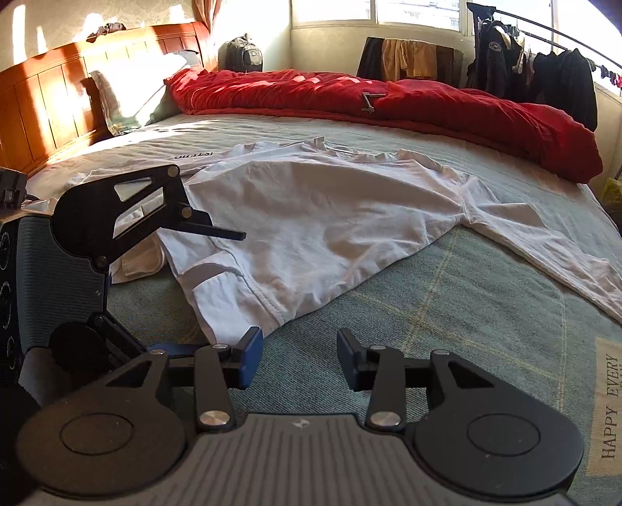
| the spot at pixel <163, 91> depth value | 112.6 cm. |
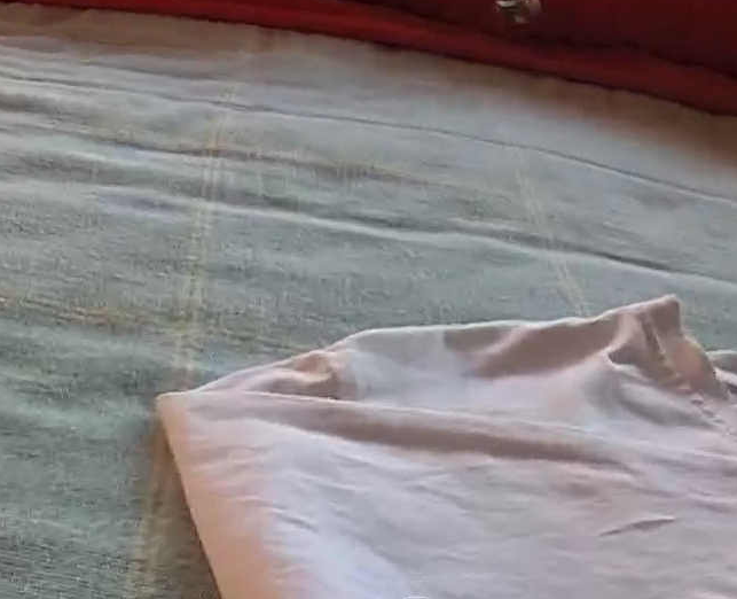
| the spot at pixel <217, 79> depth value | 48.7 cm. |
